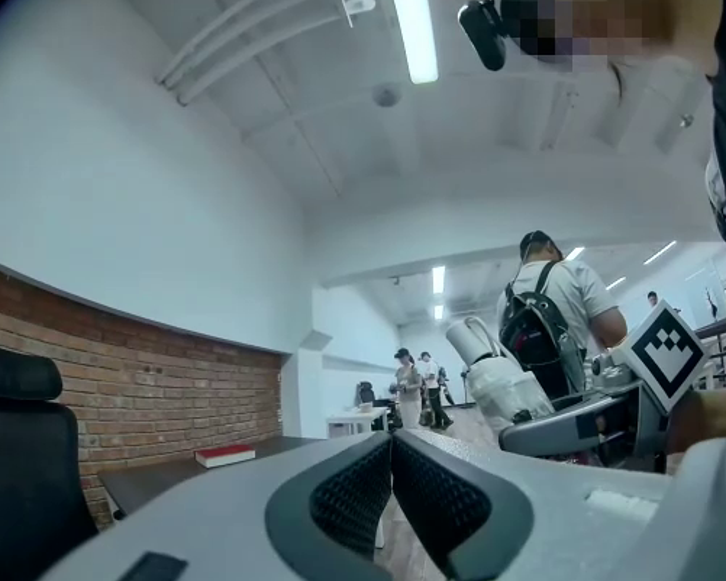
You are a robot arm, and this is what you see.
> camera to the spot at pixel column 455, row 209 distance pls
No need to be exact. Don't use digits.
two hundred four centimetres
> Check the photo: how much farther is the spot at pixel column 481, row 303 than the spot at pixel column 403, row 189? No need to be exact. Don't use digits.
two hundred ninety-nine centimetres
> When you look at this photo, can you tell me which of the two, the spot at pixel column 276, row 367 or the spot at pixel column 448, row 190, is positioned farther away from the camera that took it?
the spot at pixel column 448, row 190
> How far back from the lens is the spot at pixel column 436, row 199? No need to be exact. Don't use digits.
two hundred fifteen centimetres
